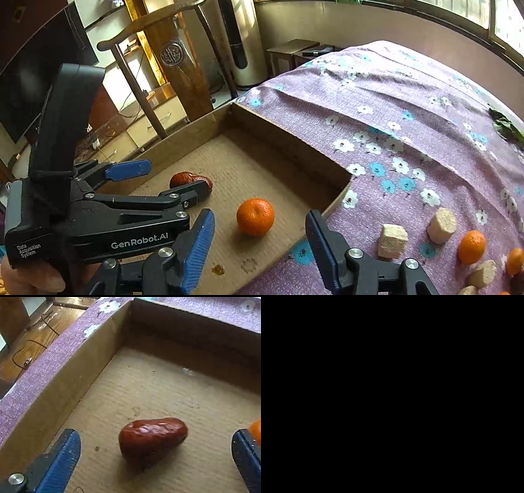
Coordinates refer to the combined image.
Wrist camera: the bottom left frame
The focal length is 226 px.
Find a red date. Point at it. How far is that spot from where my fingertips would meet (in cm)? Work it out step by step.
Where the fingertips would meet: pixel (156, 429), depth ≈ 13.1 cm
Red date: pixel (152, 441), depth ≈ 13.8 cm
Ahead = object depth − fingertip depth = 13.8 − 13.1 = 0.7 cm
Right of the fingertips ≈ -0.2 cm
Down from the fingertips ≈ 1.1 cm
Distance = √(ahead² + right² + down²) = √(0.7² + (-0.2)² + 1.1²) = 1.3 cm
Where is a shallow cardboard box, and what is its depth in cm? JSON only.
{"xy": [98, 358], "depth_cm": 19.8}
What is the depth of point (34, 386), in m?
0.193
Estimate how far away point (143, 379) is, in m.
0.199
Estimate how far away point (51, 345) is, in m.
0.228
